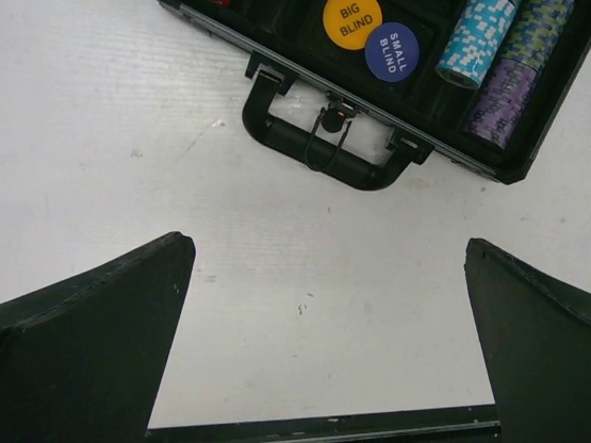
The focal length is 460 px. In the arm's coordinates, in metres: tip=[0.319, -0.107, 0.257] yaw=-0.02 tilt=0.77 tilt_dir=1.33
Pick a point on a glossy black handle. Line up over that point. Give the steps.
Glossy black handle: at (293, 142)
Spot straight below the gripper: (276, 174)
Offset right in the picture ≈ 0.012 m
Offset up in the picture ≈ 0.027 m
Picture right, in the arm's axes = (cos(yaw), sin(yaw)) = (cos(-0.02), sin(-0.02)) = (1.000, -0.020)
Picture up, in the arm's axes = (-sin(yaw), cos(yaw)) = (0.020, 1.000)
Move = offset right · picture right + offset up · picture up = 0.012 · (1.000, -0.020) + 0.027 · (0.020, 1.000) = (0.013, 0.027) m
Target = tip + move = (0.319, -0.107) + (0.013, 0.027) = (0.332, -0.080) m
Length of the move = √(0.013² + 0.027²) = 0.030 m
Lined up to begin with (within 0.02 m)? 0.030 ≥ 0.02, so no
